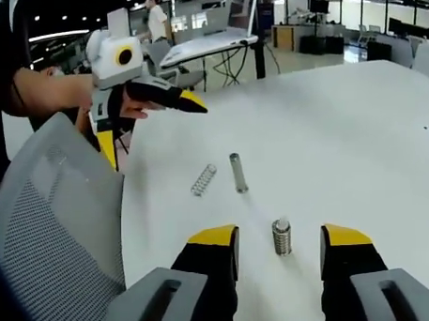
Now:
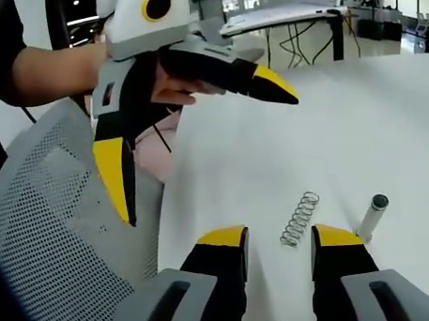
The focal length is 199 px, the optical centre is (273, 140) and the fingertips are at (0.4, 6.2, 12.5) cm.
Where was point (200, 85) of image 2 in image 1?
[150, 104]
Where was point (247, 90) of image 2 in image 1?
[177, 106]
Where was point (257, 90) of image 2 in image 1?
[183, 106]
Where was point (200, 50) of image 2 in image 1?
[150, 82]
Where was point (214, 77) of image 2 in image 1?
[158, 99]
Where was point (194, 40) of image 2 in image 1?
[146, 75]
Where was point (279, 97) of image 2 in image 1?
[196, 109]
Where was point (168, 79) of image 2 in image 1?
[130, 101]
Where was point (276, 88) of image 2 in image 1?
[194, 104]
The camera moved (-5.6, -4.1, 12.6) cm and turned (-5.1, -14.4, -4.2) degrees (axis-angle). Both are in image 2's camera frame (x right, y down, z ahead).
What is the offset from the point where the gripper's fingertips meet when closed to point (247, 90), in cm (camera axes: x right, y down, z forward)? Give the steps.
Same point in image 1: (177, 106)
Lens distortion: too large to triangulate
Estimated depth ≈ 16.9 cm
Right of the camera ≈ -2.3 cm
Down from the camera ≈ -4.4 cm
From the fingertips = (right, down, depth) - fingertips = (-2.3, -4.4, 16.9) - (0.4, 6.2, 12.5) = (-2.7, -10.6, 4.4) cm
Between the fingers? no
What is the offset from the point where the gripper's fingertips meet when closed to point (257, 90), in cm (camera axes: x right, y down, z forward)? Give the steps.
Same point in image 1: (183, 106)
Lens distortion: too large to triangulate
Estimated depth ≈ 16.8 cm
Right of the camera ≈ -1.4 cm
Down from the camera ≈ -4.4 cm
From the fingertips = (right, down, depth) - fingertips = (-1.4, -4.4, 16.8) - (0.4, 6.2, 12.5) = (-1.8, -10.6, 4.3) cm
Between the fingers? no
